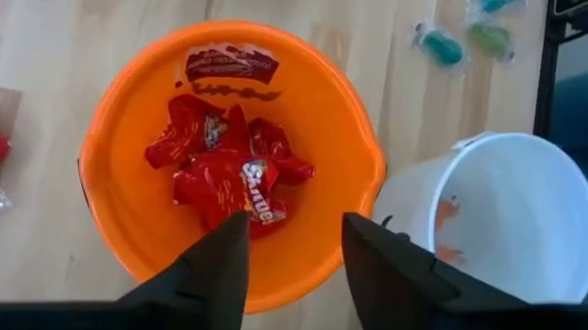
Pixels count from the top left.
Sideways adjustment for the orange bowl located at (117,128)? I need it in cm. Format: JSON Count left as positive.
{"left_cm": 9.3}
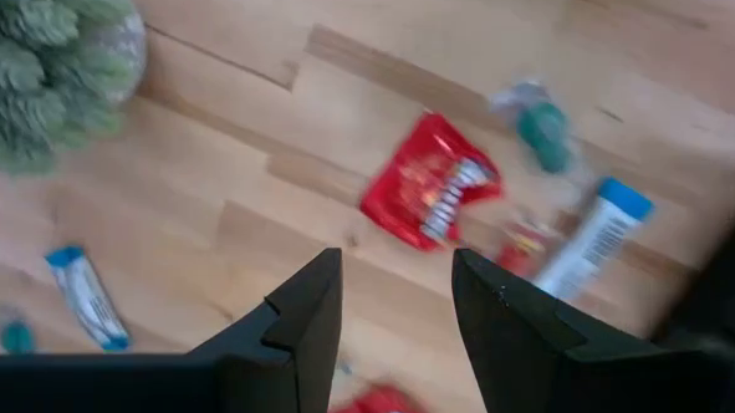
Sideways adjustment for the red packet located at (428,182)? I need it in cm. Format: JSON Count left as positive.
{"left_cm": -2.5}
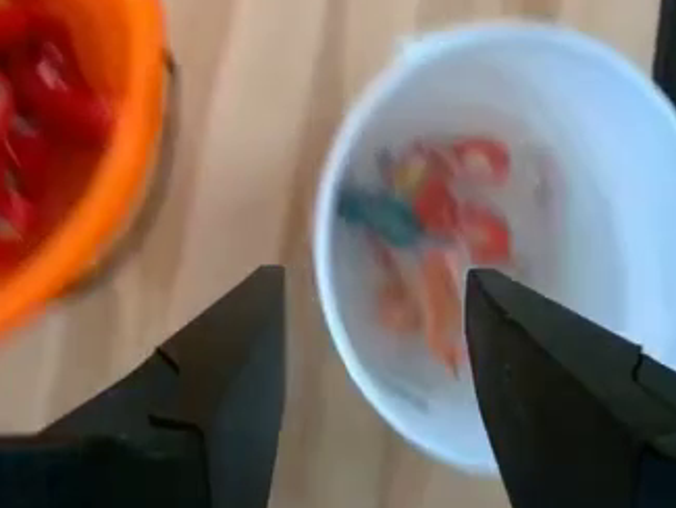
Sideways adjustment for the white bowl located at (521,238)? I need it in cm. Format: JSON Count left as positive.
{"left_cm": -7.9}
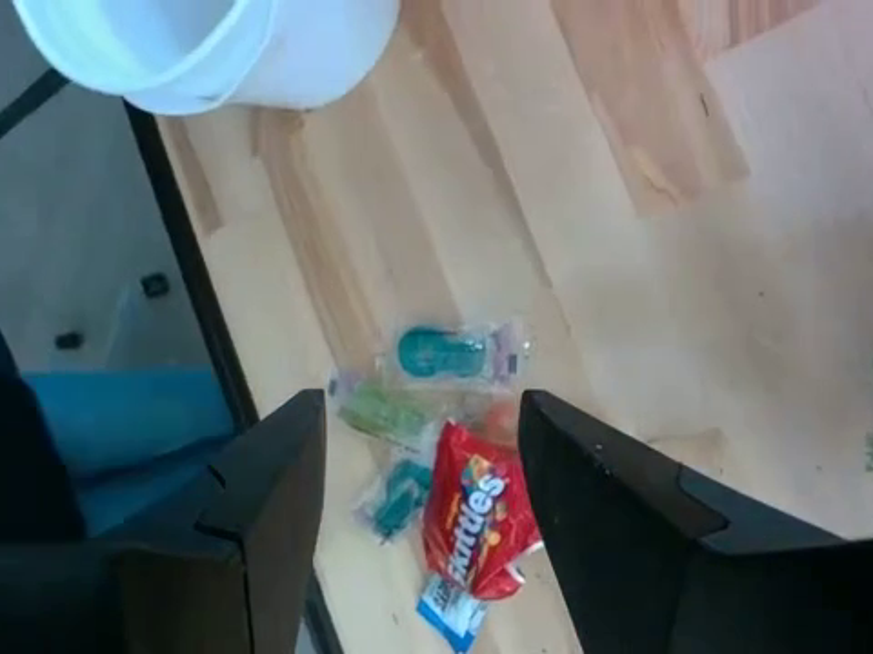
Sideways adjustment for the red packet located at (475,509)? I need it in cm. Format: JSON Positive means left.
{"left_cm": -3.1}
